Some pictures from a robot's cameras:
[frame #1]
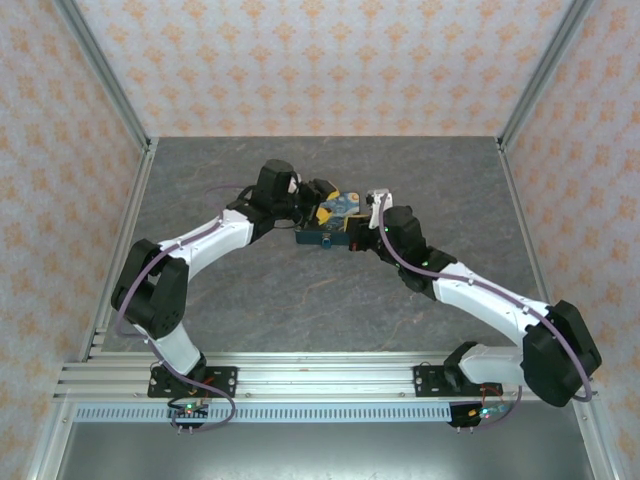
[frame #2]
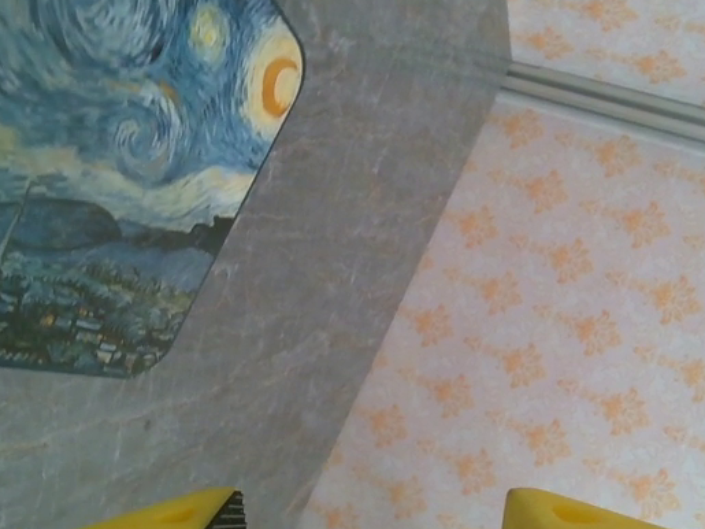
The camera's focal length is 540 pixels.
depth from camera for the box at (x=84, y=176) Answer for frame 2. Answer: 13.3 centimetres
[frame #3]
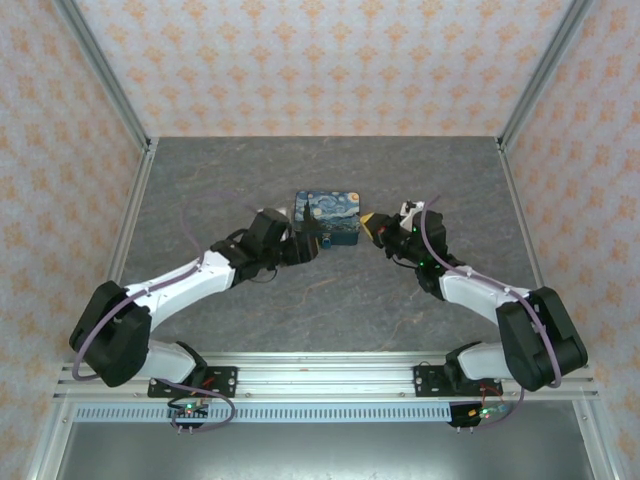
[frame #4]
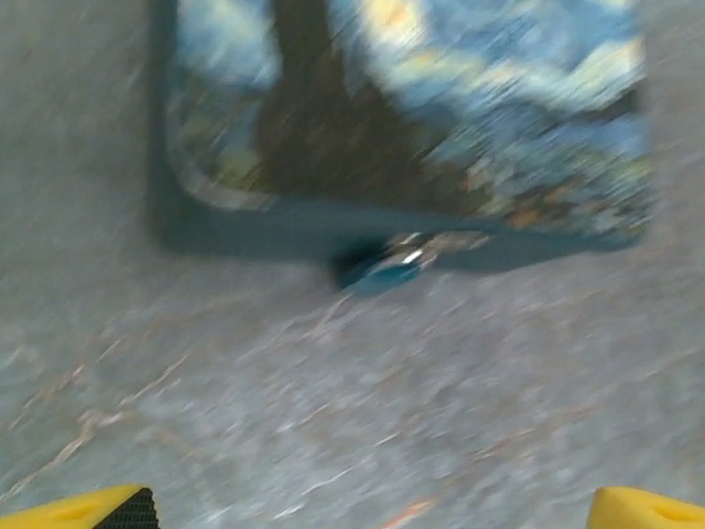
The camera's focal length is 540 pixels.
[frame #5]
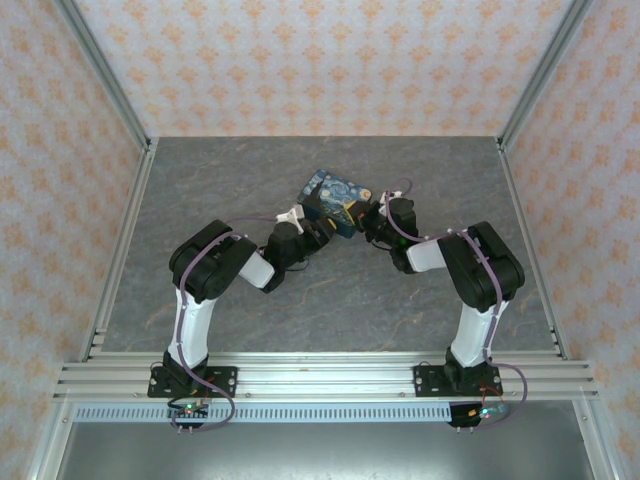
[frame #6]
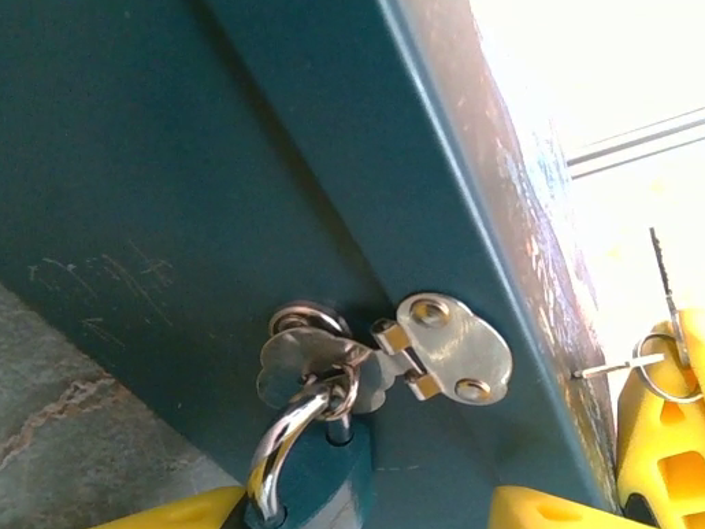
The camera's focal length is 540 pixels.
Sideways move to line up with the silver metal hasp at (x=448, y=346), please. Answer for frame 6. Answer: right: 1.0 centimetres
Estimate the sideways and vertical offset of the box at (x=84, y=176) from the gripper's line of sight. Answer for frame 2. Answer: left: 7.2 centimetres and up: 4.5 centimetres
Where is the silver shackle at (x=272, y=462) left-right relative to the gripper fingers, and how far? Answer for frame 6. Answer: left: 1.4 centimetres
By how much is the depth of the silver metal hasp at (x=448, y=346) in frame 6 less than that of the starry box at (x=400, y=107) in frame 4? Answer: 8.2 centimetres
